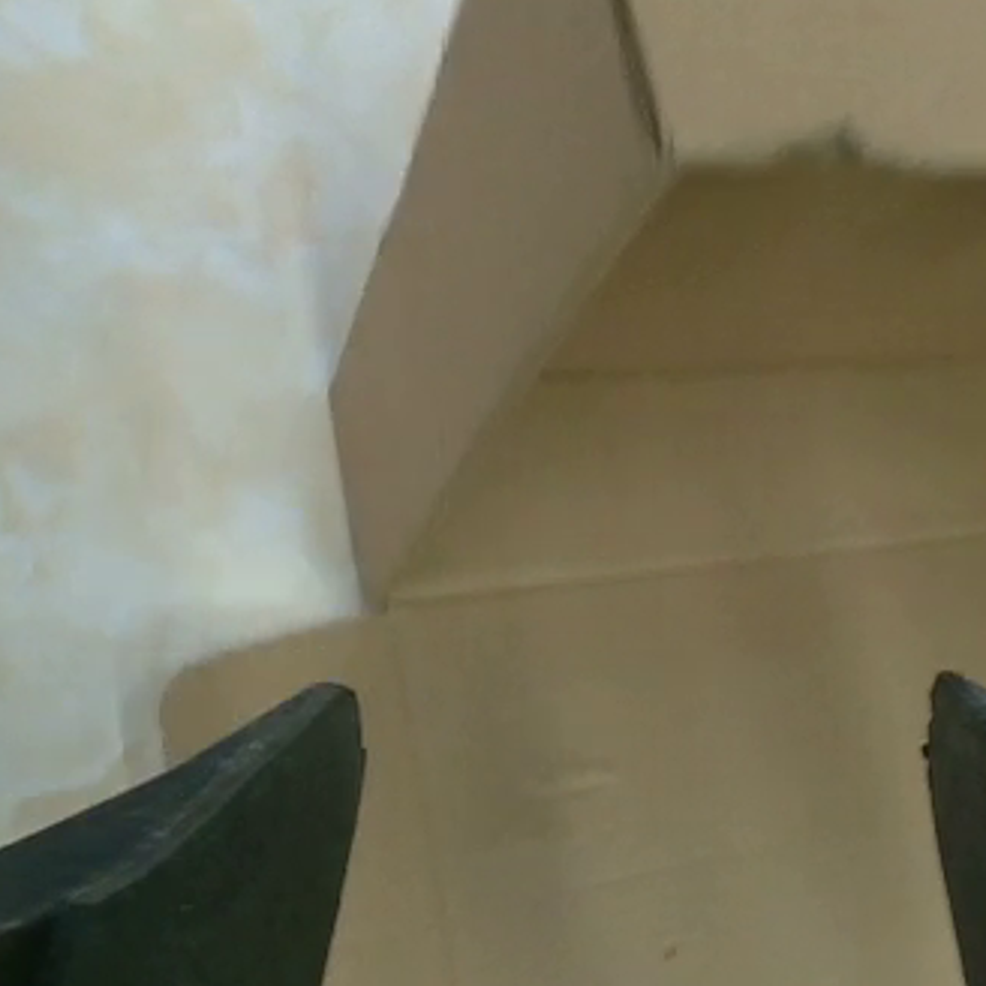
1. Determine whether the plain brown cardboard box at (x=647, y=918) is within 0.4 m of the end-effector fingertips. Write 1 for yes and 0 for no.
1
